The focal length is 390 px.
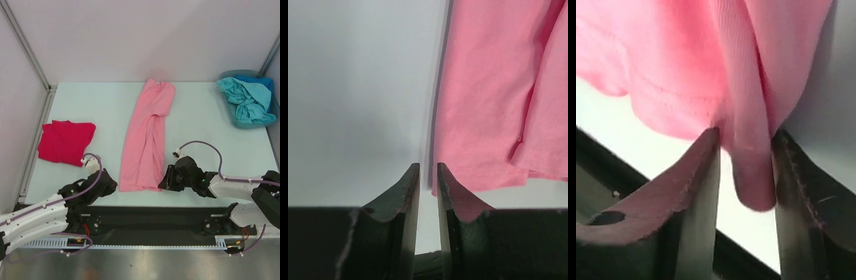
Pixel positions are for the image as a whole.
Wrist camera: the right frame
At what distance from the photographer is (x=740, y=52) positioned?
0.128 m

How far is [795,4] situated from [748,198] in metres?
0.071

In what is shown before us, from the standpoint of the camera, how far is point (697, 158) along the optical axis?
0.124 meters

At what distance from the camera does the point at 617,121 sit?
252 millimetres

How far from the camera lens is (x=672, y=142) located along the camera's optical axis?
0.218 metres

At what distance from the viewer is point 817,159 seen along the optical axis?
0.152 m

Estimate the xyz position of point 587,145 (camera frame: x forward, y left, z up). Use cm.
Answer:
(30.6, 10.2, -0.2)

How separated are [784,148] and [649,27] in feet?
0.272

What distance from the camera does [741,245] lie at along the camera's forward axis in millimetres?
214

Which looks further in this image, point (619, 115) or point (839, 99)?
point (619, 115)

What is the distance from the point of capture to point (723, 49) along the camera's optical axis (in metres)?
0.134

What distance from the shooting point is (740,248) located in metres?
0.216

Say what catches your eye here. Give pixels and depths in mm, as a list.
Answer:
- pink t-shirt (671, 2): 150 mm

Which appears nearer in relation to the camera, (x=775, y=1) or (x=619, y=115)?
(x=775, y=1)

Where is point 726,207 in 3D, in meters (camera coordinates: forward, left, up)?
(0.210, -0.005, -0.035)

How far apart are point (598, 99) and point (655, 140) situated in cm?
5.7

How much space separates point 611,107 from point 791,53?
6.09 inches
